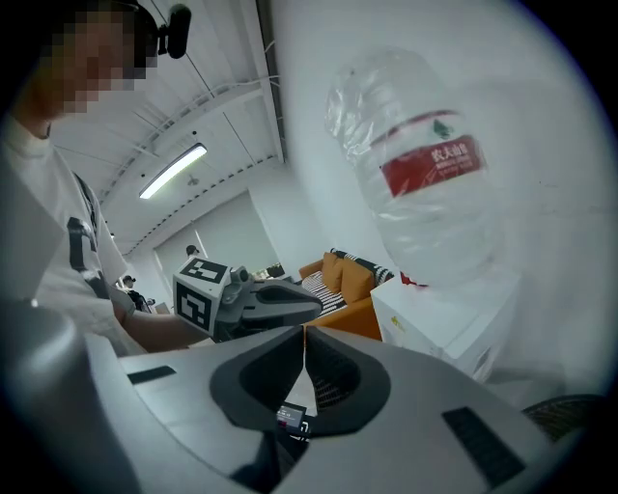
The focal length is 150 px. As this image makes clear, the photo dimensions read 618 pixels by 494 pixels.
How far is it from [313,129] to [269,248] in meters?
2.494

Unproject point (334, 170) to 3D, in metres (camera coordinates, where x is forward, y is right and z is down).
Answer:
(1.080, 0.228, -0.670)

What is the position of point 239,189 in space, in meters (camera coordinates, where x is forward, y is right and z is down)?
(2.895, -1.459, -1.388)

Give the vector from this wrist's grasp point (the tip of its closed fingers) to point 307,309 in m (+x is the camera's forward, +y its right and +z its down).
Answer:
(0.074, 0.008, 0.020)

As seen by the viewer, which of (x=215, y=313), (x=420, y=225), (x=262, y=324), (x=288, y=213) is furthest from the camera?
(x=288, y=213)

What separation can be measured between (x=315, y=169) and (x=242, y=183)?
2120 millimetres

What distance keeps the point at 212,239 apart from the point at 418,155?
12.377 feet

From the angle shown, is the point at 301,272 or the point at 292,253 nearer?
the point at 301,272

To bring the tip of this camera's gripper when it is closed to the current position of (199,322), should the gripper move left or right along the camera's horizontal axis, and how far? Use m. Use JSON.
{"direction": "left", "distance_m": 0.121}

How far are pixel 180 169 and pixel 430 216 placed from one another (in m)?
2.394

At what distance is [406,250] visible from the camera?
241mm

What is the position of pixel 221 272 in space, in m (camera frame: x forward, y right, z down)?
(0.177, -0.113, 0.026)

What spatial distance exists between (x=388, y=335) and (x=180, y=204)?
13.369ft

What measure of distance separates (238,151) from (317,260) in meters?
2.551

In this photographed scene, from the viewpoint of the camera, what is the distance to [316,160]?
1347 mm

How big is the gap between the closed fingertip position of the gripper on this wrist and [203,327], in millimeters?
128

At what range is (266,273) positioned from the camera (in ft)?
10.515

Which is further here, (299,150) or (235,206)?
(235,206)

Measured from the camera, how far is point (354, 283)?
39.47 inches

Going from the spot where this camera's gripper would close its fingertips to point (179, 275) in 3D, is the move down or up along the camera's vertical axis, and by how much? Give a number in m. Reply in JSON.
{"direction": "up", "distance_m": 0.027}

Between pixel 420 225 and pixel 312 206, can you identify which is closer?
pixel 420 225

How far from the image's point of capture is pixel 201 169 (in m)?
2.065

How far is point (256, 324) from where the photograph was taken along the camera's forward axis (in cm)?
17.0

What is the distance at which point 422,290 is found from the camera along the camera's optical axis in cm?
27.2

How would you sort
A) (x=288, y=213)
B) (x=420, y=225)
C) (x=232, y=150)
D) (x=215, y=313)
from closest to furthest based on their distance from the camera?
1. (x=215, y=313)
2. (x=420, y=225)
3. (x=232, y=150)
4. (x=288, y=213)

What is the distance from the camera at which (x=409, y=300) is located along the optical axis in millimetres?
277

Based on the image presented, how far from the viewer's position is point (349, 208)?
45.50 inches
